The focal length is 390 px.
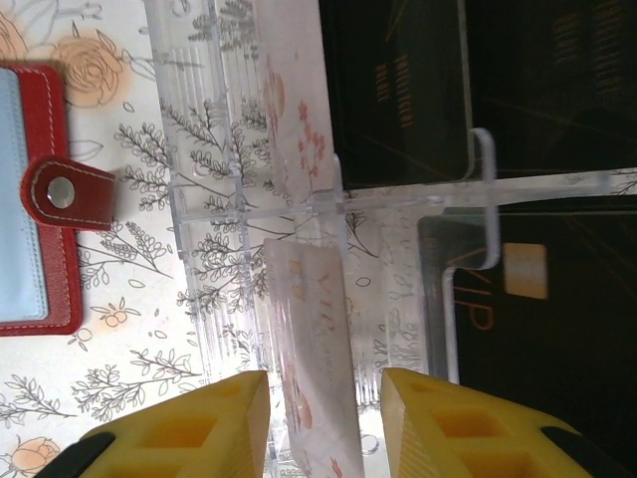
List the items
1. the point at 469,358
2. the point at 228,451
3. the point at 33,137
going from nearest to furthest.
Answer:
the point at 228,451, the point at 469,358, the point at 33,137

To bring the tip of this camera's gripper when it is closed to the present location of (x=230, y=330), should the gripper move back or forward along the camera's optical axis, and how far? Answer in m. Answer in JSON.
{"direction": "forward", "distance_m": 0.072}

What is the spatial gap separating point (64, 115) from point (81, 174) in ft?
0.13

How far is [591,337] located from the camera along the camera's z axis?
0.232ft

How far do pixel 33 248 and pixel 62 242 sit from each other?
1.1 cm

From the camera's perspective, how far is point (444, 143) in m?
0.08

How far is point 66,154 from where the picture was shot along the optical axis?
14.7 centimetres

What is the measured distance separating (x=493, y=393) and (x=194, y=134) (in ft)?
0.45

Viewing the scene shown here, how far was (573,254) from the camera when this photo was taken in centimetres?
7.1

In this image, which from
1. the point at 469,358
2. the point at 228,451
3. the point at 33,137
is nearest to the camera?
the point at 228,451

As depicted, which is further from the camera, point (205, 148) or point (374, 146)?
point (205, 148)

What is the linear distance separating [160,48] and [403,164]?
0.386ft

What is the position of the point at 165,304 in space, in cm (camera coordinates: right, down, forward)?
(-6.5, 2.7, 16.2)

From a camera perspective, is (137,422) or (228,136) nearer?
(137,422)

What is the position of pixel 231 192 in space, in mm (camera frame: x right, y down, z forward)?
(-37, -19, 159)

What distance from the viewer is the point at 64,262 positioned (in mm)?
154

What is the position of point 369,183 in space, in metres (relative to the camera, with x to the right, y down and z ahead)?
(0.012, -0.014, 0.098)

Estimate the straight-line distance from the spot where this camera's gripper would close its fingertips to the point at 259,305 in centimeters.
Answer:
7.8

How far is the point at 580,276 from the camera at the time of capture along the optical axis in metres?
0.07

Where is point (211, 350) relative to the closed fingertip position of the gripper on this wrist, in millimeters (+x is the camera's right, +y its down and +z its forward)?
(-48, 12, 73)

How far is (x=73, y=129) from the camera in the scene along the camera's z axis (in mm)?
151

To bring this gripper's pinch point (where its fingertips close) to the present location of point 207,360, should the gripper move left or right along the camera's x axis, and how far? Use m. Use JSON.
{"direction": "left", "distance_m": 0.050}

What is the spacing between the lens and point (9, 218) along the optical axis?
14.9 centimetres

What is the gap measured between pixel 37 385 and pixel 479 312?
0.580 feet

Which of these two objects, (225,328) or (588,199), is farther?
(225,328)

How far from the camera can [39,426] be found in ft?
0.53
